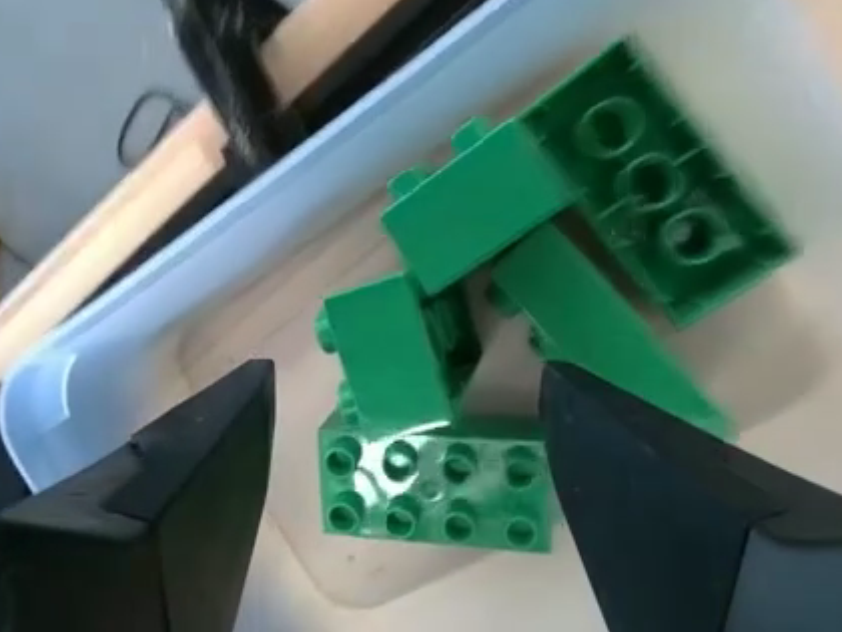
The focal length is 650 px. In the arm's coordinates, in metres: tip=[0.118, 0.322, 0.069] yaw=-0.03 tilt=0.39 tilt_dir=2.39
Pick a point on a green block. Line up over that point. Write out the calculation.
Green block: pixel (464, 211)
Going straight down, the gripper lands at: (440, 369)
Offset right in the picture ≈ 0.004 m
Offset up in the picture ≈ 0.030 m
Picture right, in the arm's axes = (cos(yaw), sin(yaw)) = (cos(-0.03), sin(-0.03)) = (1.000, -0.030)
Picture up, in the arm's axes = (-sin(yaw), cos(yaw)) = (0.030, 1.000)
Move = offset right * picture right + offset up * picture up = 0.004 * (1.000, -0.030) + 0.030 * (0.030, 1.000) = (0.005, 0.030) m
New position = tip + move = (0.118, 0.322) + (0.005, 0.030) = (0.123, 0.352) m
Distance to move = sqrt(0.005^2 + 0.030^2) = 0.030 m
Lined up to begin with (within 0.02 m)? 0.030 >= 0.02, so no
